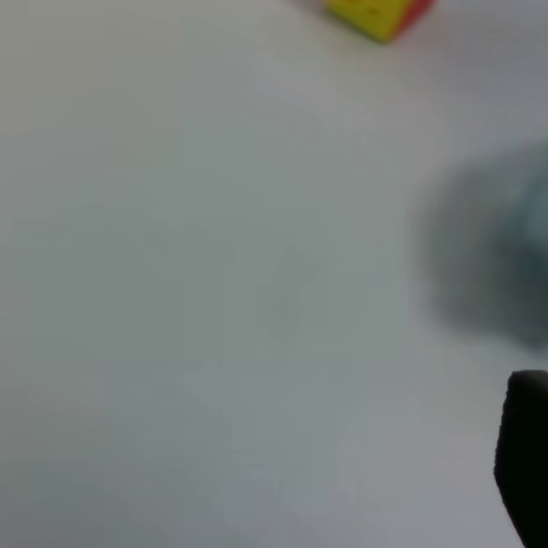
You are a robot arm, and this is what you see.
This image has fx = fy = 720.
Query: Q: in the gripper frame, how should the end effector translate to align with the cube near column 382, row 7 in centimetres? Roughly is fine. Positive means right and down.
Result: 13, -4
Query: How far back from the lens is the cube near column 382, row 7 in centimetres? Roughly is fine.
Result: 48
